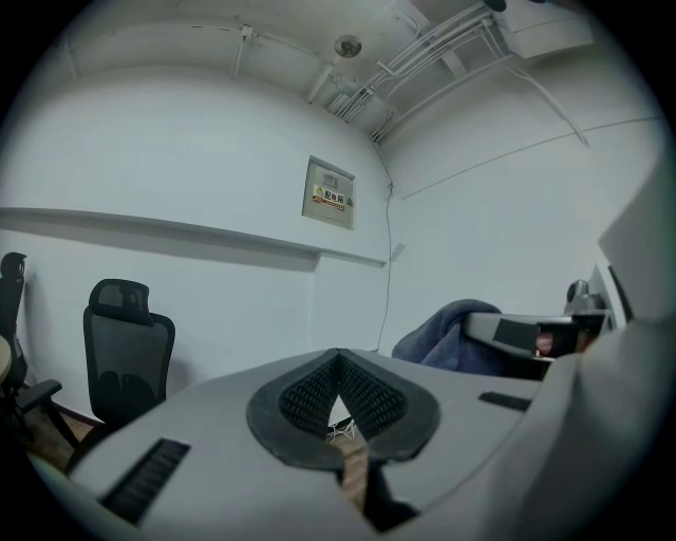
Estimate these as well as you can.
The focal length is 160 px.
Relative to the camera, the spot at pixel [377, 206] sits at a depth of 1.46 m.
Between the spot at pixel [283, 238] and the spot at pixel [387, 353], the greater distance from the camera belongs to the spot at pixel [387, 353].
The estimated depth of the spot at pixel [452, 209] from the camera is 1.06 m.
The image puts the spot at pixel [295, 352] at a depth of 1.05 m.
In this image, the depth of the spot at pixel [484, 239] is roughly 0.87 m.
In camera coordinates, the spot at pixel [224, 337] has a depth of 0.81 m.
